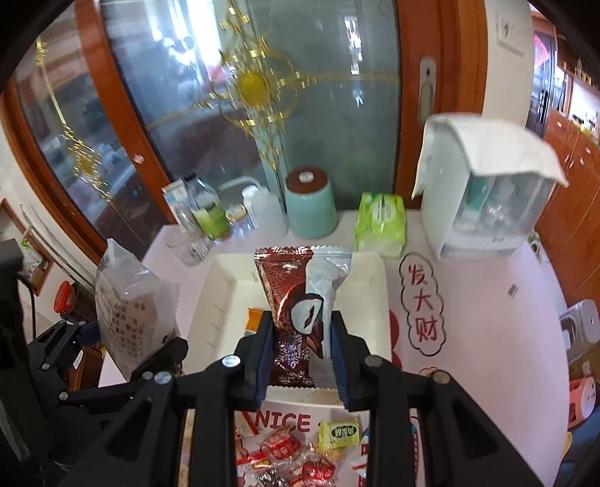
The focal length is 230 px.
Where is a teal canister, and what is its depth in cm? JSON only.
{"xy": [310, 206], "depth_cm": 44.7}
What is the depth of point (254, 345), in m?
0.088
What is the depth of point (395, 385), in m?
0.061
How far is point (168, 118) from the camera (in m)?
0.396
